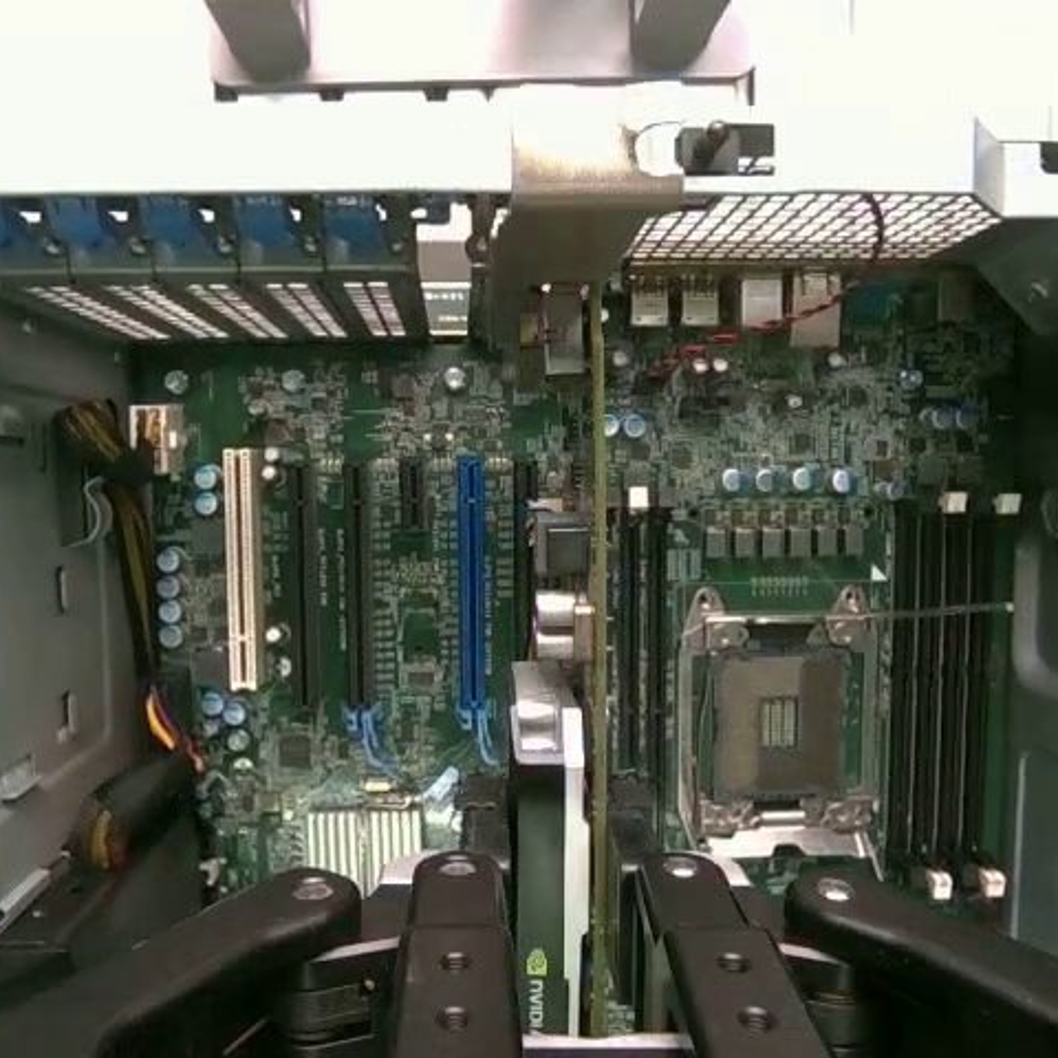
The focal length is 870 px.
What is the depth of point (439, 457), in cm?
31.8
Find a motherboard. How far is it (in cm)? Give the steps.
Location: (382, 508)
Edges: (158, 593), (1006, 582)
Span in the image = sqrt((1006 - 158)^2 + (593 - 582)^2) = 848 px
Real span: about 31.5 cm
Depth = focal length * real span / span in the image = 870 * 31.5 / 848 = 32.3 cm
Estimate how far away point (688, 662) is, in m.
0.325
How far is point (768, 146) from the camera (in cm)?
16.8
